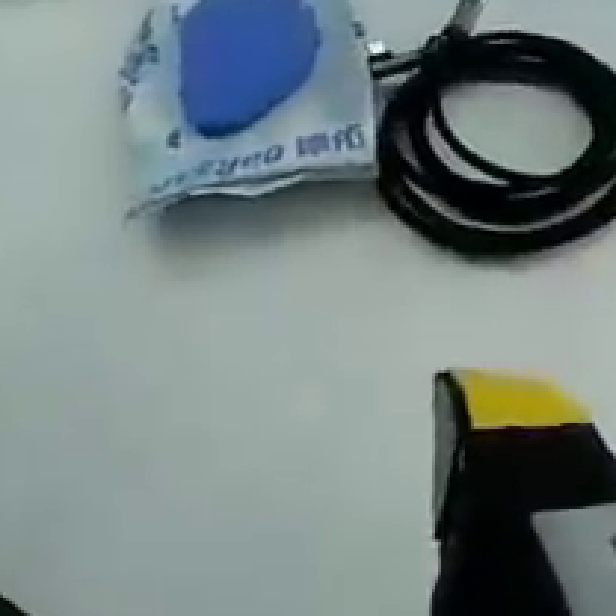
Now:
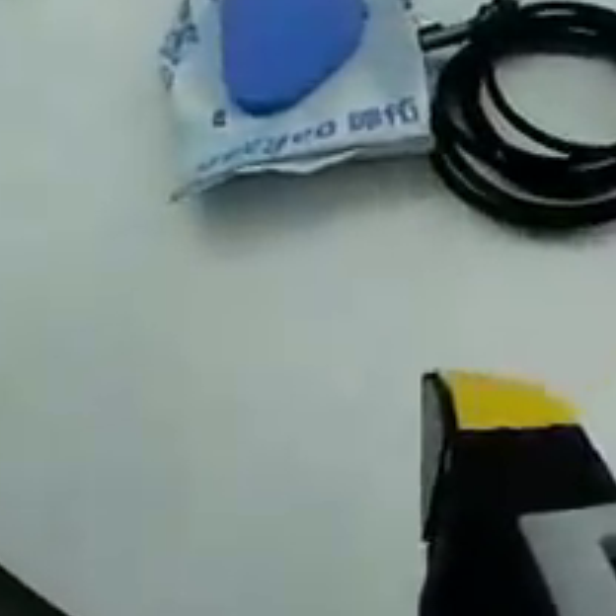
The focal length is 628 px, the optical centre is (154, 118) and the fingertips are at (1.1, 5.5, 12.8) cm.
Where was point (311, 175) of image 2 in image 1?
[260, 199]
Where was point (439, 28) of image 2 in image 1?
[390, 56]
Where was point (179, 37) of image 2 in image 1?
[139, 58]
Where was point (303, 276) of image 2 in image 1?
[252, 296]
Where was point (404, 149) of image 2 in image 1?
[350, 175]
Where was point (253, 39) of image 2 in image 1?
[210, 62]
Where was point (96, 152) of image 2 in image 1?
[56, 170]
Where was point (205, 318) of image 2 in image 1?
[159, 334]
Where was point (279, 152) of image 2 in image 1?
[230, 175]
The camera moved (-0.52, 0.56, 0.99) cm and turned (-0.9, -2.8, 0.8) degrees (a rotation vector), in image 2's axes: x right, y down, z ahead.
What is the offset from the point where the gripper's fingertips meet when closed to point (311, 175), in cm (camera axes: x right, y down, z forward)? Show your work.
Match in image 1: (260, 199)
Lens distortion: too large to triangulate
Depth by eye ≈ 24.5 cm
Right of the camera ≈ 6.3 cm
Down from the camera ≈ 2.3 cm
Offset = (right, down, depth) - fingertips = (6.3, 2.3, 24.5) - (1.1, 5.5, 12.8) = (5.2, -3.2, 11.7) cm
Would closing now pinch that exact spot? no
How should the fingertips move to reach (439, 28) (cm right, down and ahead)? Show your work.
Match in image 1: (390, 56)
Lens distortion: too large to triangulate
Depth by eye ≈ 24.2 cm
Right of the camera ≈ 12.0 cm
Down from the camera ≈ -3.8 cm
Offset = (right, down, depth) - fingertips = (12.0, -3.8, 24.2) - (1.1, 5.5, 12.8) = (10.9, -9.3, 11.4) cm
Would closing now pinch that exact spot? no
